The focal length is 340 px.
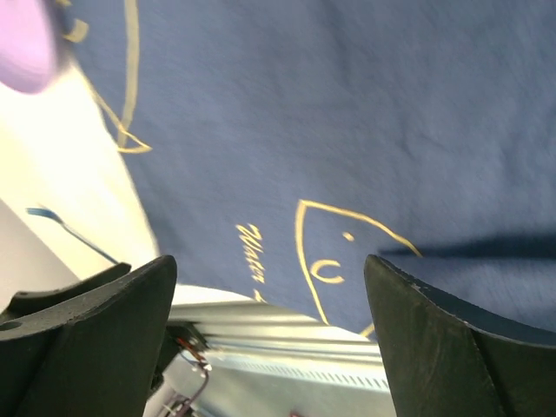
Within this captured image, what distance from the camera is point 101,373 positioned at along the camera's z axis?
83 millimetres

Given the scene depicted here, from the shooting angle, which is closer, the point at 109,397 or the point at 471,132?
the point at 109,397

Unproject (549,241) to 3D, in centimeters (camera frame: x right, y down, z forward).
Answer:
(16.3, 1.8, 20.2)

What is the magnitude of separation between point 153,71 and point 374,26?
187mm

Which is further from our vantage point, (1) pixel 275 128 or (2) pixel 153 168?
(2) pixel 153 168

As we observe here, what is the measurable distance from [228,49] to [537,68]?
179 millimetres

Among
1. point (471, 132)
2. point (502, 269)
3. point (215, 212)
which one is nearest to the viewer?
point (471, 132)

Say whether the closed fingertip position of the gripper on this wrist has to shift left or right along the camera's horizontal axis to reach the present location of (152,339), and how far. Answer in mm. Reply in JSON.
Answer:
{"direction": "left", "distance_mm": 40}

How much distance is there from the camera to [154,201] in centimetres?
40.5

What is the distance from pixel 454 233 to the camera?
230 mm

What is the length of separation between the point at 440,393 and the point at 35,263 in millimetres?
920

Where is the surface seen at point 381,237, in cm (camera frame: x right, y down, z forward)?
(8.1, 2.0, 26.6)

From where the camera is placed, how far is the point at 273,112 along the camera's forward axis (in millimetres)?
247

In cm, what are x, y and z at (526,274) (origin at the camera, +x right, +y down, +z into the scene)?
(16.4, 4.2, 22.2)

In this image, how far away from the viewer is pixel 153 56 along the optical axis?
271 mm

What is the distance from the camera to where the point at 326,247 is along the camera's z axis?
304mm

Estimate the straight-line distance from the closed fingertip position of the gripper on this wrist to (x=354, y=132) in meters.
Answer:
0.118

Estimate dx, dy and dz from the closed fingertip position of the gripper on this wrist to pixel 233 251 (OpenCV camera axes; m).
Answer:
(-0.047, 0.025, 0.235)

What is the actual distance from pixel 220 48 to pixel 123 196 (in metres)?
0.272

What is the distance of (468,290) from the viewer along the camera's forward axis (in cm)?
25.3

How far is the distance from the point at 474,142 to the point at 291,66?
11.9cm

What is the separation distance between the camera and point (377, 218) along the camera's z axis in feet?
0.842

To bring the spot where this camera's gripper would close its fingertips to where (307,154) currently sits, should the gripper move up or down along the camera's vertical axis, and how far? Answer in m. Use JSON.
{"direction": "up", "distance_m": 0.063}

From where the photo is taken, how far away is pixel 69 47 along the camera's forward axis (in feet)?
1.032

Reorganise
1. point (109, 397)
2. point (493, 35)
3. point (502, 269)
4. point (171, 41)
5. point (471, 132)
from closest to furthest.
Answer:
1. point (109, 397)
2. point (493, 35)
3. point (471, 132)
4. point (502, 269)
5. point (171, 41)

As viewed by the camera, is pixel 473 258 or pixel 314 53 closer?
pixel 314 53

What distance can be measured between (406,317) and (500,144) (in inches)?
5.36
